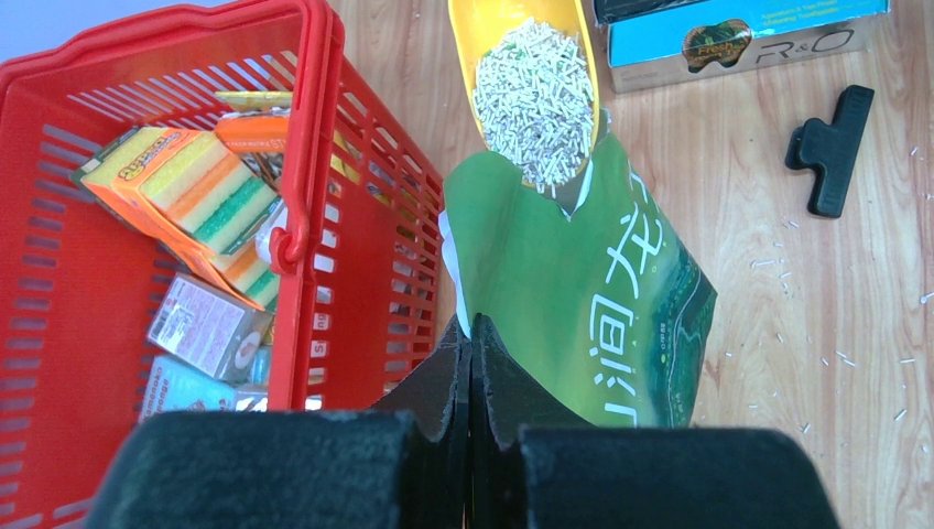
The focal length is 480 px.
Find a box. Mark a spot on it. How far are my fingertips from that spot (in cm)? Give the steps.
Where the fingertips would meet: pixel (470, 325), depth ≈ 14.9 cm
Box: pixel (682, 41), depth ≈ 37.2 cm
Forward = object depth - fingertip depth = 37.2 - 14.9 = 22.3 cm
Right of the fingertips ≈ 16.4 cm
Down from the fingertips ≈ -19.7 cm
Total distance = √(forward² + right² + down²) = √(22.3² + 16.4² + (-19.7)²) = 34.0 cm
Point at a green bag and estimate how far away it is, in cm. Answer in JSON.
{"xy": [592, 289], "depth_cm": 20.6}
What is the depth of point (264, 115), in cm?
36.1
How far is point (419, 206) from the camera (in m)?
0.410
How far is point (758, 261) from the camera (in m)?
0.373
